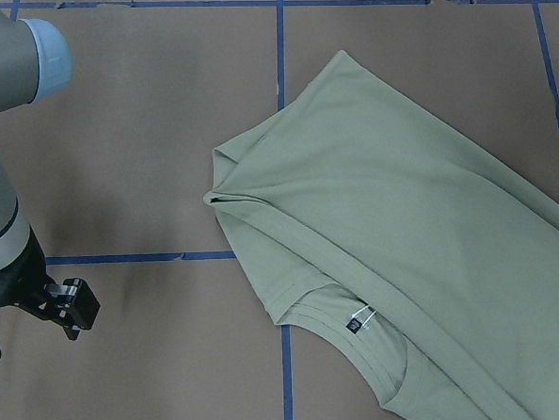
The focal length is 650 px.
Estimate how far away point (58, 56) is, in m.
0.621
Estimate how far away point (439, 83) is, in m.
0.959
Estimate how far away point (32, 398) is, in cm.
75.0
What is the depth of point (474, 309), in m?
0.805
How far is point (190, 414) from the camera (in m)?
0.751
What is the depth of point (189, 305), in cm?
80.5
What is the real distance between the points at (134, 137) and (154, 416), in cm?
36.4
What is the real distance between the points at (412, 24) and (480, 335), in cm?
47.7
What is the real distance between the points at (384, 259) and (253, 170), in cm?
20.7
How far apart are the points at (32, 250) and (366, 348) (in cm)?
40.0
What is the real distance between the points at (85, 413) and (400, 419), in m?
0.364
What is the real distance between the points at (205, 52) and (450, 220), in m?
0.431
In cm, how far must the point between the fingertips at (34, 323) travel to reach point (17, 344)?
11.1
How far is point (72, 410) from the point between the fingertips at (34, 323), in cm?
12.8
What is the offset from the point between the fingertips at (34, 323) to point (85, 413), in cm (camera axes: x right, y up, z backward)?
3.4, -11.7, -5.4
